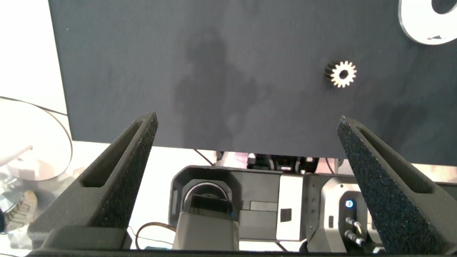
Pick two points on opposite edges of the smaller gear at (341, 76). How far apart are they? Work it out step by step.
Actual size: about 4.0 cm
Opposite edges: (339, 62), (343, 87)
Size in pixels = sqrt((343 - 339)^2 + (87 - 62)^2) = 25 px
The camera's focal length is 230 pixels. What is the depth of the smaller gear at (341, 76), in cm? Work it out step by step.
Depth = focal length * actual size / size in pixels = 230 * 4.0 / 25 = 36.8 cm
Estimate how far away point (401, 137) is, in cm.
44.3
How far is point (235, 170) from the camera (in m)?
0.500
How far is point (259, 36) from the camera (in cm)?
36.3
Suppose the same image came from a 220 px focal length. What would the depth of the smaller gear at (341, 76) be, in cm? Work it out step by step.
Depth = focal length * actual size / size in pixels = 220 * 4.0 / 25 = 35.2 cm
